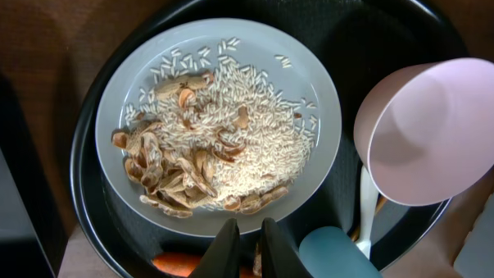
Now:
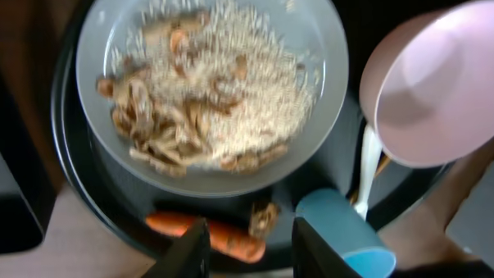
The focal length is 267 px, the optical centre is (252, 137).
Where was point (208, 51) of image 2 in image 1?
[213, 105]
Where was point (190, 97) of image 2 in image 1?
[196, 147]
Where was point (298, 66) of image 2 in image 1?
[295, 115]
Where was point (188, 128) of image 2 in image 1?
[195, 174]
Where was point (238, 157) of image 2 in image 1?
[242, 198]
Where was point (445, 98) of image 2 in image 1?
[435, 139]
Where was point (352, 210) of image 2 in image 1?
[354, 247]
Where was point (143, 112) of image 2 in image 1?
[153, 161]
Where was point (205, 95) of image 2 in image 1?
[210, 144]
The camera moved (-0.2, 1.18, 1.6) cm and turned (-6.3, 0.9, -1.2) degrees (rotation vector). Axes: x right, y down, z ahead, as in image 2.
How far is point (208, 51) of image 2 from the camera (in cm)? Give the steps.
Match in image 1: (213, 105)
Lens distortion: small
Without the rotation = (213, 105) rotated by (6.3, -0.9, 1.2) degrees = (209, 74)
Shift in y = 74 - 51 = 23 px
Pixels from centre = 74 - 137 = -63 px
Depth = (focal length × move down - pixels from centre × move ahead) / shift = (267 × 1.18 - (-63) × 1.6) / 23 = (315.06 - (-100.8)) / 23 = 415.86 / 23 = 18.1 cm
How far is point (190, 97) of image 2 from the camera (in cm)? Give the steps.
Match in image 1: (196, 147)
Lens distortion: small
Without the rotation = (196, 147) rotated by (6.3, -0.9, 1.2) degrees = (192, 116)
Shift in y = 116 - 97 = 19 px
Pixels from centre = 116 - 137 = -21 px
Depth = (focal length × move down - pixels from centre × move ahead) / shift = (267 × 1.18 - (-21) × 1.6) / 19 = (315.06 - (-33.6)) / 19 = 348.66 / 19 = 18.4 cm
